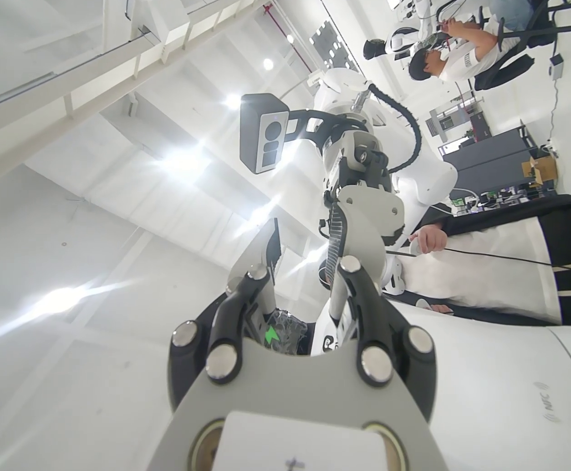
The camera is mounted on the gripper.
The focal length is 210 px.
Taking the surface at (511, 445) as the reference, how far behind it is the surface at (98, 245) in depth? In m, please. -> 4.37
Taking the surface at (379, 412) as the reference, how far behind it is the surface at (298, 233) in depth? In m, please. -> 7.19
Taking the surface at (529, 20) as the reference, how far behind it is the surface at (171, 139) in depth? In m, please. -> 4.26
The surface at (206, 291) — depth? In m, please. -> 5.49
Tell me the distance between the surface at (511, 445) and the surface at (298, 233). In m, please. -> 7.00
